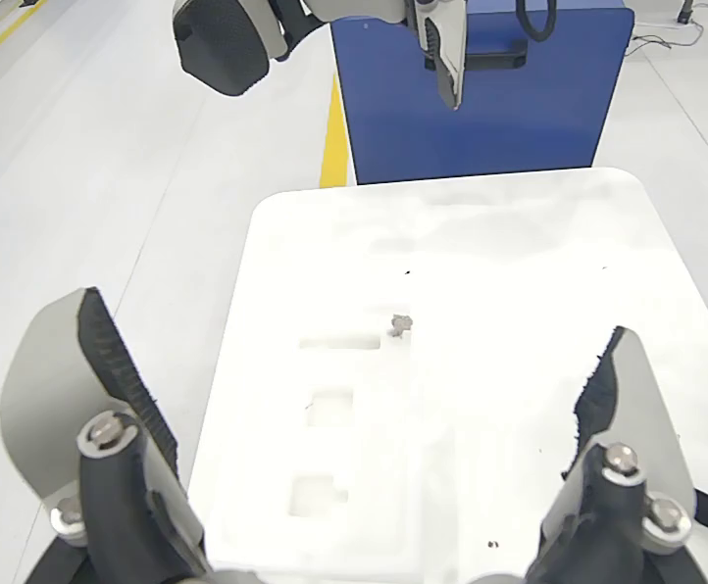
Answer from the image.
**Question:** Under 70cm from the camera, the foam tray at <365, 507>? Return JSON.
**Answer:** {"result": true}

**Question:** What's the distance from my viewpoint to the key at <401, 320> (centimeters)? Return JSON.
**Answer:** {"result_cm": 54.4}

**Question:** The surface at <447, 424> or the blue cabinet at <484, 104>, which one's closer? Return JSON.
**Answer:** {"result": "surface at <447, 424>"}

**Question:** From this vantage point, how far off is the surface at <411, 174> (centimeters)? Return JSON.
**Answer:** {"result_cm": 81.8}

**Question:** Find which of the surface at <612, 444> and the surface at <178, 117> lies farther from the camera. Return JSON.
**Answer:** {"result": "surface at <178, 117>"}

